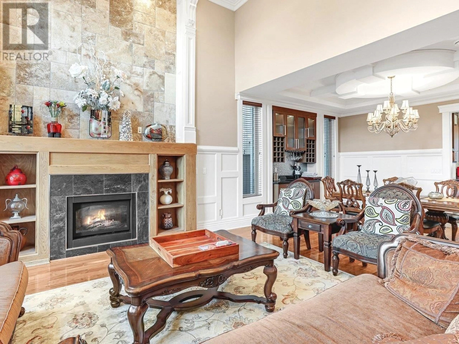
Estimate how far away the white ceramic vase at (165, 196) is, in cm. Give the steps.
Edges: (165, 188), (165, 205)
Actual span ≈ 27.2 cm
Span in pixels = 205 - 188 = 17 px
Focal length ≈ 260 px
Distance = focal length · actual span / span in pixels = 260 · 27.2 / 17 = 416.0 cm
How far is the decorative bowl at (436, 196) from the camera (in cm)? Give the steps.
Edges: (427, 195), (443, 196)
Actual span ≈ 24.8 cm
Span in pixels = √((443 - 427)² + (196 - 195)²) = 16 px
Distance = focal length · actual span / span in pixels = 260 · 24.8 / 16 = 403.0 cm
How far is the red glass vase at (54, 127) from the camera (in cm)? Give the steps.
Edges: (54, 117), (54, 137)
Actual span ≈ 26.2 cm
Span in pixels = 137 - 117 = 20 px
Distance = focal length · actual span / span in pixels = 260 · 26.2 / 20 = 340.6 cm
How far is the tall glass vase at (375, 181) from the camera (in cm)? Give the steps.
Edges: (374, 170), (376, 189)
Actual span ≈ 36.9 cm
Span in pixels = √((376 - 374)² + (189 - 170)²) = 19 px
Distance = focal length · actual span / span in pixels = 260 · 36.9 / 19 = 504.9 cm
